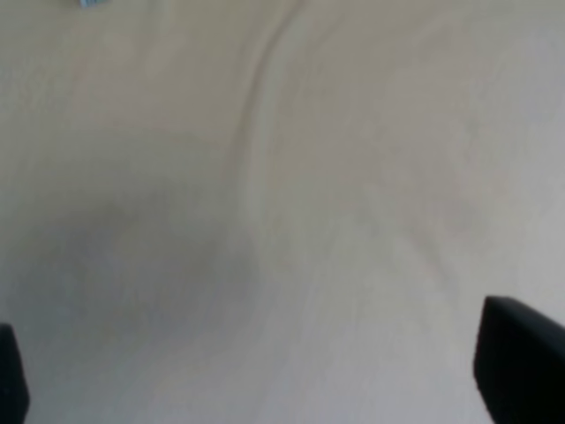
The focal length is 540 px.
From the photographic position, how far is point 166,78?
1.368 ft

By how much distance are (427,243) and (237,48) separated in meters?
0.211

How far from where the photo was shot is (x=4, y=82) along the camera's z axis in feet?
1.342

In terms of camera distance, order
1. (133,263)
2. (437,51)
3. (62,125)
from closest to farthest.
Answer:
(133,263), (62,125), (437,51)

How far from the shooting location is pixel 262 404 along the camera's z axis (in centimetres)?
33.9

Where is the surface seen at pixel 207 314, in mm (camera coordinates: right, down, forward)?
(-53, 60, 357)

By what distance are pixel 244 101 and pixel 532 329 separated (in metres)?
0.343

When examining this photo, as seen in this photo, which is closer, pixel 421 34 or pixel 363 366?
pixel 363 366

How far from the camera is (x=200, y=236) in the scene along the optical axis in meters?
0.375

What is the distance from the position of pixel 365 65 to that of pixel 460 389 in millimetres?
249

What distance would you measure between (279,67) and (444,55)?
13.3 centimetres

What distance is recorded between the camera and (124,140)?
0.397m

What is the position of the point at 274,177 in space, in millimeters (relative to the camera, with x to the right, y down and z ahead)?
(-9, -34, 393)

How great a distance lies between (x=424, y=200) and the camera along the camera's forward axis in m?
0.392

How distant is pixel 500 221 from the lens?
389mm

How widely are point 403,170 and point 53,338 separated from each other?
10.43 inches

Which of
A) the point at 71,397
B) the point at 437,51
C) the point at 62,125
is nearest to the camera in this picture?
the point at 71,397

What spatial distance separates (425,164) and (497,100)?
8.3cm

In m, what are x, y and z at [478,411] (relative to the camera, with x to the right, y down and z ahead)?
(0.119, 0.118, 0.343)

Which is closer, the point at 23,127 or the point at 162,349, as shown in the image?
the point at 162,349

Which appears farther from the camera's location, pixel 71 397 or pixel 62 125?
pixel 62 125

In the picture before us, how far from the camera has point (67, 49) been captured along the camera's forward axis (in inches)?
16.58

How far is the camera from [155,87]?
1.358ft
